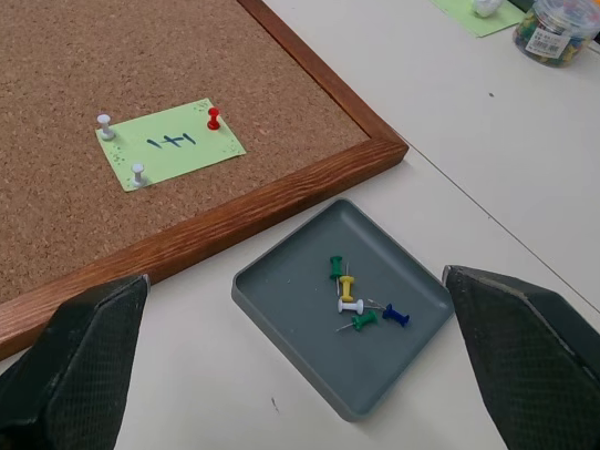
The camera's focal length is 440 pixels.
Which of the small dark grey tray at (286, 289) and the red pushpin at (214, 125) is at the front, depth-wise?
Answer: small dark grey tray
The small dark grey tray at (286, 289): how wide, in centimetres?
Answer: 8.9
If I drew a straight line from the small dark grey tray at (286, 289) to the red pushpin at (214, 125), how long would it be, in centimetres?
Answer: 10.9
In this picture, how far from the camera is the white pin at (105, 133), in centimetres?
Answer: 24.3
